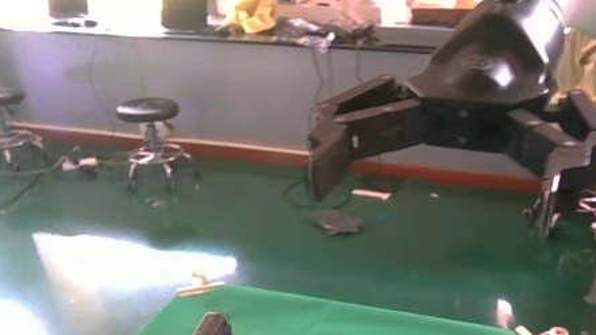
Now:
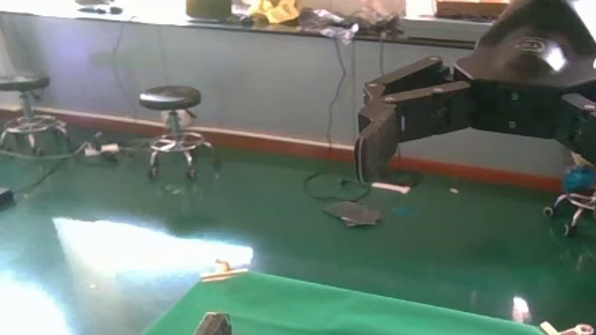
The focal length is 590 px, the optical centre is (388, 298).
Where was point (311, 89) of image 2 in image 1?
[289, 98]
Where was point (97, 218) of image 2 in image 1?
[77, 232]
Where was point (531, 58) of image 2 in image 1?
[479, 76]
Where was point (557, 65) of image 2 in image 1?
[504, 81]
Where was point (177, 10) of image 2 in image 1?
[153, 21]
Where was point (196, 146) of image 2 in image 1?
[175, 158]
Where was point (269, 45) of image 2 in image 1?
[246, 55]
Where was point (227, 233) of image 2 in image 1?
[209, 244]
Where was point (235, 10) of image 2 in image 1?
[211, 20]
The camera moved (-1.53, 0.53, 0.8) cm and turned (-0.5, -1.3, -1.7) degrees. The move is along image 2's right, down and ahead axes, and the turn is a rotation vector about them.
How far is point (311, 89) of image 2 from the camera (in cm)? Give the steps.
In image 1: (289, 98)
Lens distortion: small
Without the rotation = (289, 98) rotated by (0.5, 1.3, 1.7) degrees = (308, 90)
Disparity in x = 308 - 311 = -3 px, too small to triangulate
Depth by eye ≈ 300.6 cm
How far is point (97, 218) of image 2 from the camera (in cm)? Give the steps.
In image 1: (77, 232)
Lens distortion: small
Without the rotation = (77, 232) rotated by (0.5, 1.3, 1.7) degrees = (96, 219)
Disparity in x = 96 - 97 = -1 px, too small to triangulate
Depth by eye ≈ 249.7 cm
